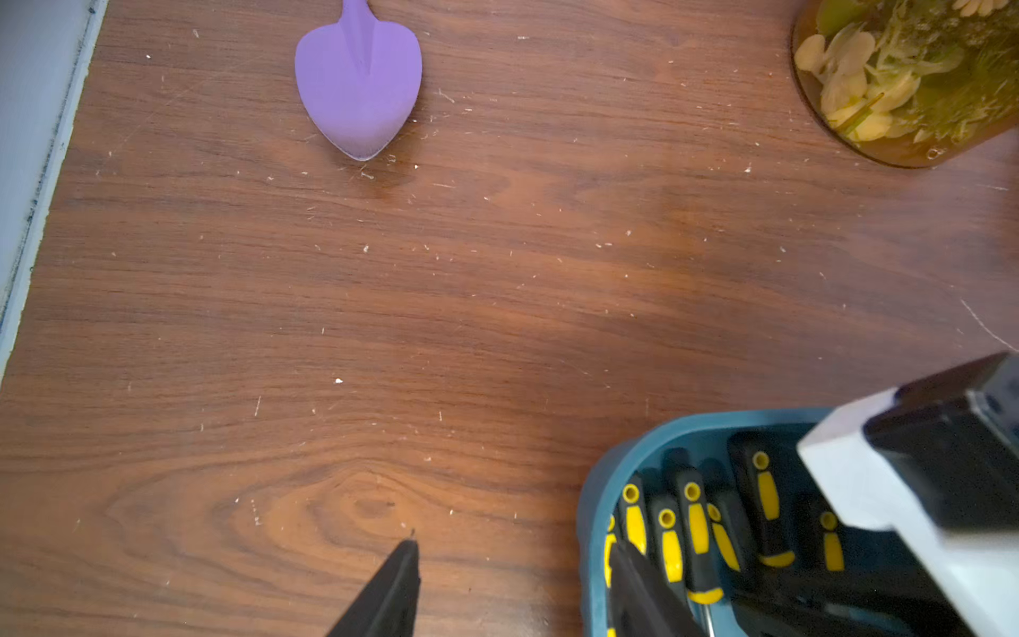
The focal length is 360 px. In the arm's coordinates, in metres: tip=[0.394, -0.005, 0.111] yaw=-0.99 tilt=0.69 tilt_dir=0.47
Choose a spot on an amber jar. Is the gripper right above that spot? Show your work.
Amber jar: at (907, 69)
Spot straight below the gripper: (493, 491)
Gap right in the image ~ 0.227 m
Gap up in the image ~ 0.213 m
Image right, in the arm's axes = (cos(yaw), sin(yaw)) = (cos(-0.99), sin(-0.99)) = (0.549, -0.836)
Image up, in the arm's axes = (-sin(yaw), cos(yaw)) = (0.836, 0.549)
Move = gap right * image right + gap up * image up = 0.227 * (0.549, -0.836) + 0.213 * (0.836, 0.549) = (0.303, -0.073) m
Goal = tip + move = (0.394, -0.005) + (0.303, -0.073) = (0.697, -0.078) m
Distance to move = sqrt(0.303**2 + (-0.073)**2) = 0.312 m
Lined up (within 0.02 m)? 0.312 >= 0.02, so no
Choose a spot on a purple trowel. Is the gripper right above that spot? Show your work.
Purple trowel: at (359, 56)
Spot straight below the gripper: (493, 491)
Gap right in the image ~ -0.084 m
Gap up in the image ~ 0.235 m
Image right, in the arm's axes = (cos(yaw), sin(yaw)) = (cos(-0.99), sin(-0.99)) = (0.549, -0.836)
Image up, in the arm's axes = (-sin(yaw), cos(yaw)) = (0.836, 0.549)
Move = gap right * image right + gap up * image up = -0.084 * (0.549, -0.836) + 0.235 * (0.836, 0.549) = (0.150, 0.199) m
Goal = tip + move = (0.394, -0.005) + (0.150, 0.199) = (0.544, 0.194) m
Distance to move = sqrt(0.150**2 + 0.199**2) = 0.249 m
Lined up (within 0.02 m)? 0.249 >= 0.02, so no
